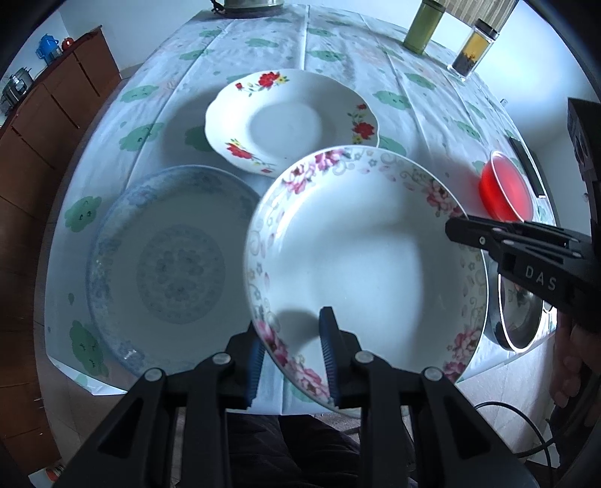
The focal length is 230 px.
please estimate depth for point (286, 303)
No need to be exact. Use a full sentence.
Relative to the camera, point (286, 303) sits at a depth of 13 centimeters.
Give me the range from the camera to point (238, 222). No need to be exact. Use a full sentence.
The distance between the camera and point (238, 222) comes out to 18 centimeters.
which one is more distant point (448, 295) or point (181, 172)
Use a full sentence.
Seen from the camera, of point (448, 295) and point (181, 172) the further one is point (181, 172).
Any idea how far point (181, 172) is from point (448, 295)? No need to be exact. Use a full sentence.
The vector from point (181, 172) to point (448, 295) has a length of 24 centimeters.
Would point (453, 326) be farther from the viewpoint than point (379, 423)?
yes
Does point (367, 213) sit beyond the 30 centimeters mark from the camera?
no
